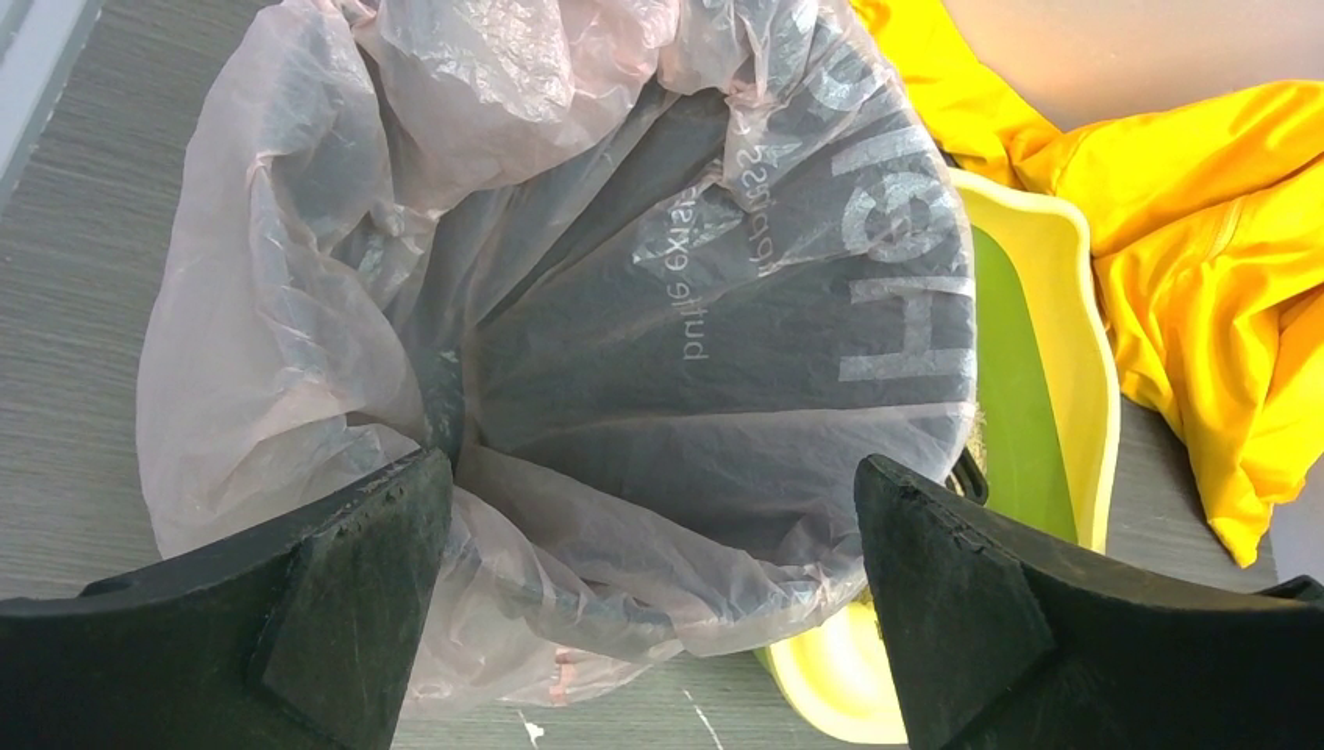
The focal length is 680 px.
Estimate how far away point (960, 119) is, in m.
0.640
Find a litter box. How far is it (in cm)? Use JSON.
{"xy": [1049, 407], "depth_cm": 50.1}
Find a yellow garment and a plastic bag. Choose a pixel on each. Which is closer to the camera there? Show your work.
Yellow garment: pixel (1193, 180), depth ~ 59.8 cm
Plastic bag: pixel (544, 266), depth ~ 32.0 cm
Comparison: 32.0 < 59.8
Answer: plastic bag
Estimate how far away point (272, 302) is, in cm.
14.2
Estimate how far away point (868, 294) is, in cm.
25.2
